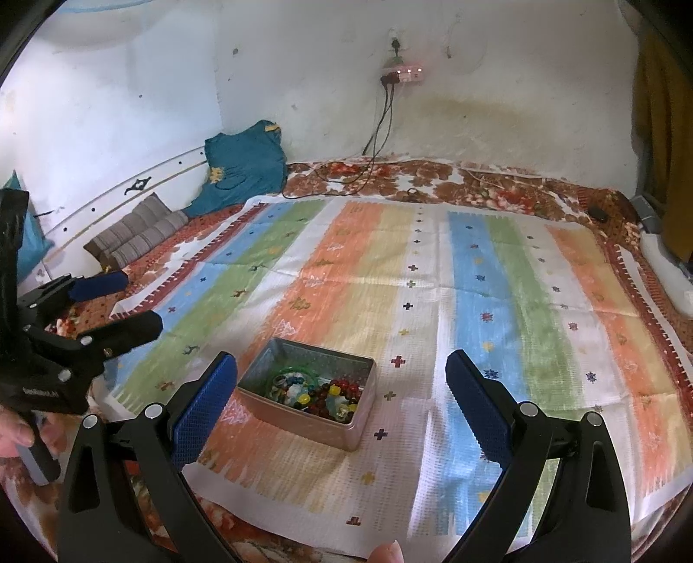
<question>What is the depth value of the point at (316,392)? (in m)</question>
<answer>0.312</answer>
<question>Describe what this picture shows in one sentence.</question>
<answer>A gripper's black jaws with blue pads reach over a colourful striped cloth, on which sits an open box of small colourful items, with pillows and a plain wall behind.</answer>
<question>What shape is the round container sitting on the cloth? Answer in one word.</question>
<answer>Rectangular</answer>
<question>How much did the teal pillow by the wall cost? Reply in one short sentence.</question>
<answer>I can't tell its price from a photo.</answer>
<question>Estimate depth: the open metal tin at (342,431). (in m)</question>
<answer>0.232</answer>
